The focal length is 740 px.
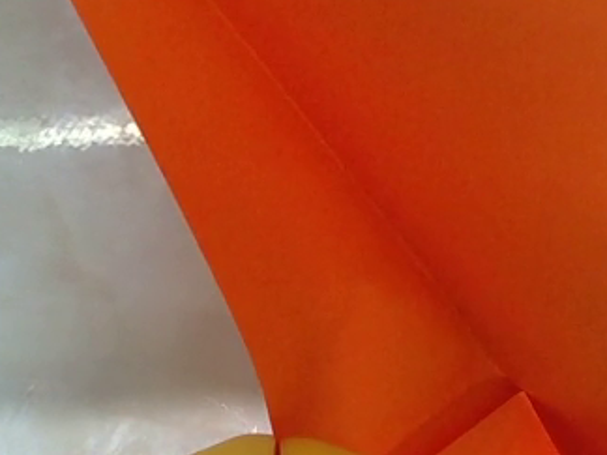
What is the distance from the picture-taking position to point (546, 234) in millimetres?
99

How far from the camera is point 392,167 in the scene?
107 millimetres

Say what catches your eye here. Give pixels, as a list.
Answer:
- sheet [437, 122]

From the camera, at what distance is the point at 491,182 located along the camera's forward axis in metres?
0.099

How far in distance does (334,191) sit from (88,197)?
0.134 ft

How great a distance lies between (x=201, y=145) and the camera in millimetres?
105

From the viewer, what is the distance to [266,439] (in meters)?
0.089

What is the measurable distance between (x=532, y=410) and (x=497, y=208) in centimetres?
3.7

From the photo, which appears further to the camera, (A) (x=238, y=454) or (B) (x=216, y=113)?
(B) (x=216, y=113)

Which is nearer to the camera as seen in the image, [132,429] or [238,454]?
[238,454]

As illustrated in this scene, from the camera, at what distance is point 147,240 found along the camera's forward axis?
122 millimetres

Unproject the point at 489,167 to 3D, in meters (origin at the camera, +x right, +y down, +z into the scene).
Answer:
(0.024, -0.008, 0.098)

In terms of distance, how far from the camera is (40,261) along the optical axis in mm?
121

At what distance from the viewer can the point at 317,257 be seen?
108 millimetres

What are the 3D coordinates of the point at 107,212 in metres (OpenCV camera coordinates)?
(-0.032, -0.003, 0.121)

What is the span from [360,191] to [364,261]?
11 millimetres
